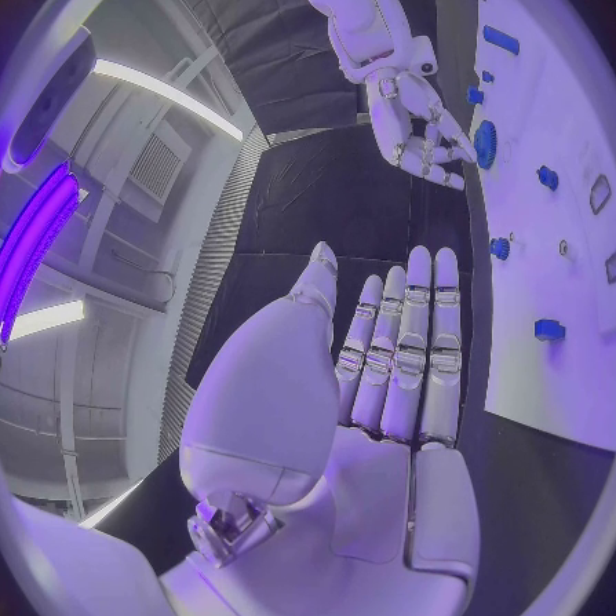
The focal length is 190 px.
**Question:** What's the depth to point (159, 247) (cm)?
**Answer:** Looks like 153.5 centimetres.

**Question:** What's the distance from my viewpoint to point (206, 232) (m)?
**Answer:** 1.568 metres.

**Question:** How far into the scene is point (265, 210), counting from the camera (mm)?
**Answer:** Approximately 1149 millimetres.

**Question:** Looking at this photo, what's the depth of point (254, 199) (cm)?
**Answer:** The depth is 124.0 centimetres.

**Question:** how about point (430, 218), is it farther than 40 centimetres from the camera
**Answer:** Yes

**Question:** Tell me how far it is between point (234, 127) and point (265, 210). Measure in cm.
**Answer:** Approximately 132.0 centimetres.

